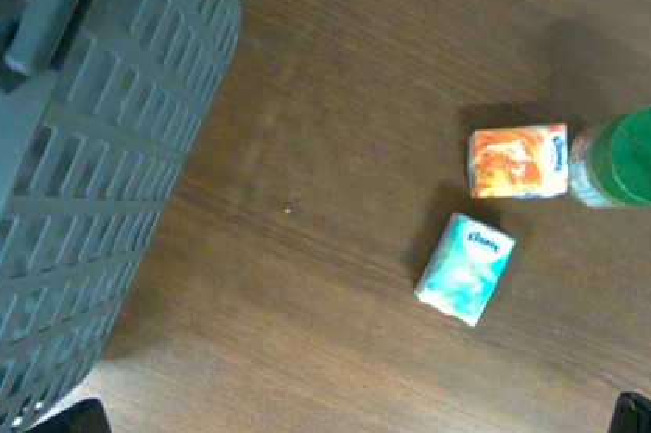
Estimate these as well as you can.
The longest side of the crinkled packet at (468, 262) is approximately seventy-five millimetres.
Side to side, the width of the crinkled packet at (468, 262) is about fifty-three millimetres.
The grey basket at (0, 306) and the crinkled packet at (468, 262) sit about two hundred ninety-four millimetres from each other.
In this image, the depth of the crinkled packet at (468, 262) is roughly three hundred ninety millimetres.
